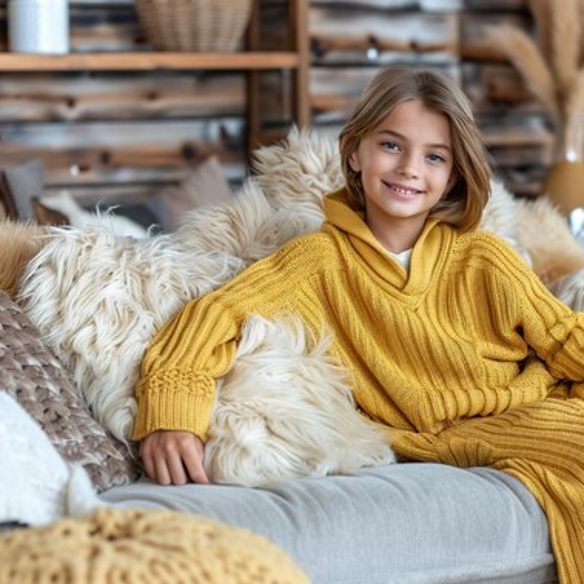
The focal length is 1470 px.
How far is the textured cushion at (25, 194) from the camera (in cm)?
350.8
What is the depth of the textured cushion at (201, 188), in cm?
374.9
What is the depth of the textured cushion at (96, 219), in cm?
334.4
